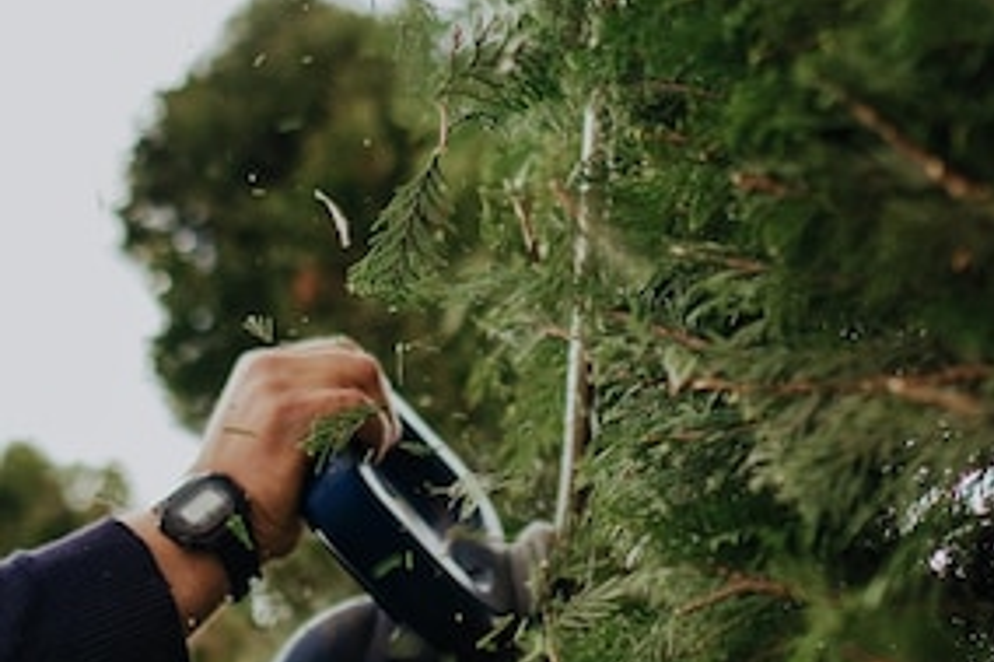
From the image, the width of the wristwatch @ (215, 527) is estimated at 4cm.
The distance between the lens and the wristwatch @ (215, 527) is 124cm.
